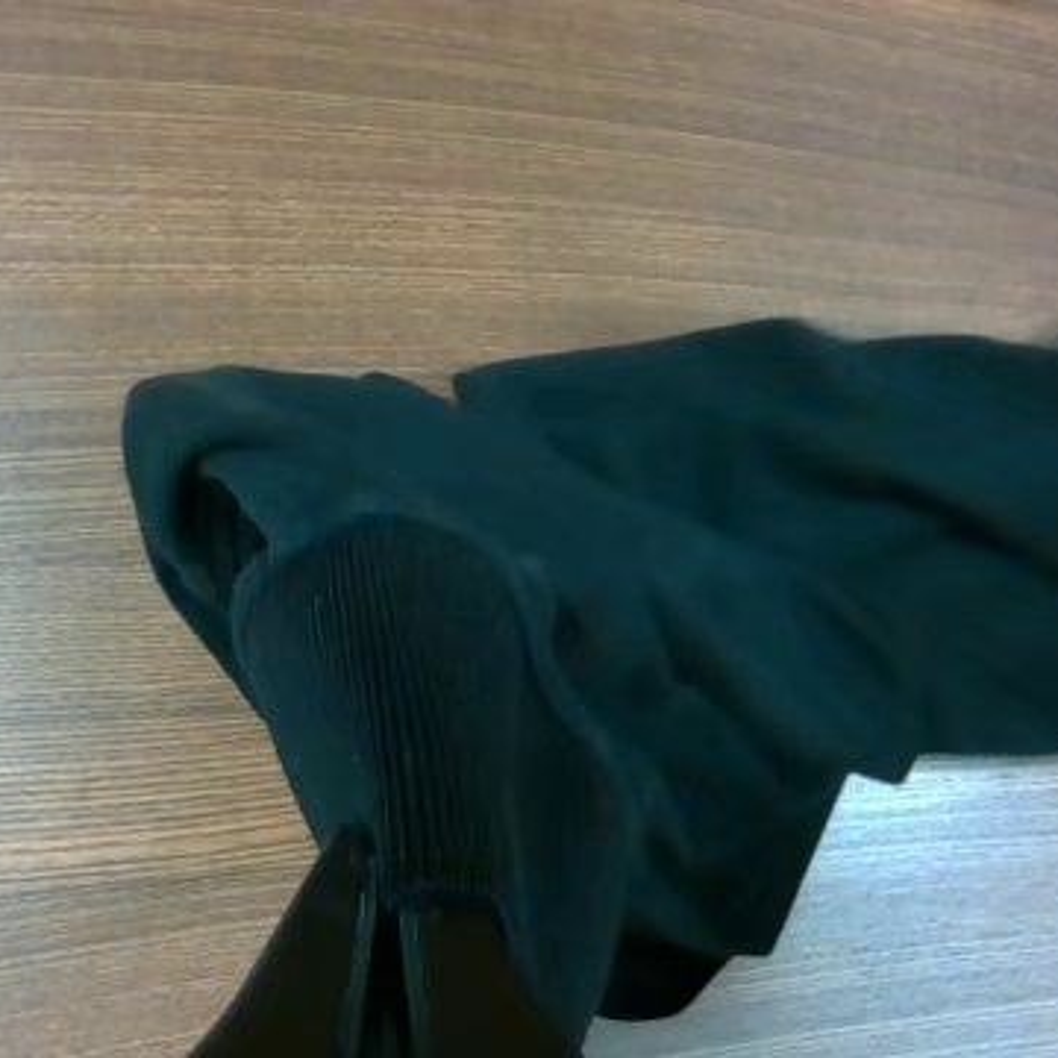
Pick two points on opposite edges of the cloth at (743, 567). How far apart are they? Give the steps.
Physical span ~ 24.0 cm
Endpoints: (723, 331), (775, 943)
Apparent span = sqrt((775 - 723)**2 + (943 - 331)**2) = 614 px
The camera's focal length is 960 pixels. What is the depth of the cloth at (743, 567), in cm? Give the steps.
Depth = focal length * physical span / apparent span = 960 * 24.0 / 614 = 37.5 cm
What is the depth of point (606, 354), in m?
0.380
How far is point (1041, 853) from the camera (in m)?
0.396
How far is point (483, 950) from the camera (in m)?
0.067
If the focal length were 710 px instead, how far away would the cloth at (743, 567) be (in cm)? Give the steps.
Depth = focal length * physical span / apparent span = 710 * 24.0 / 614 = 27.8 cm
